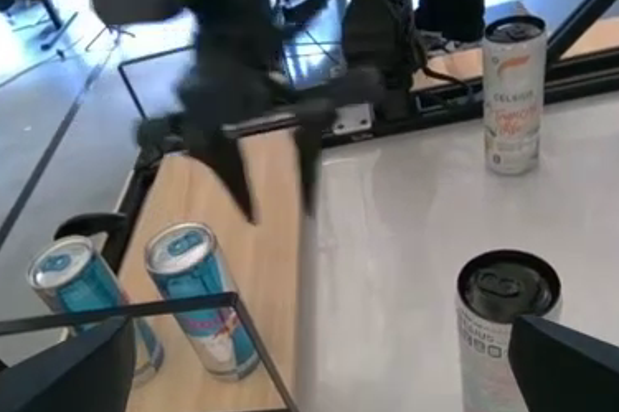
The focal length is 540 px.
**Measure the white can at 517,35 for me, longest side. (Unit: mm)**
About 161 mm.

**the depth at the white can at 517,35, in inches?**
About 19.9 in.

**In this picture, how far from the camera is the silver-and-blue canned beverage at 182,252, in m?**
About 0.367 m.

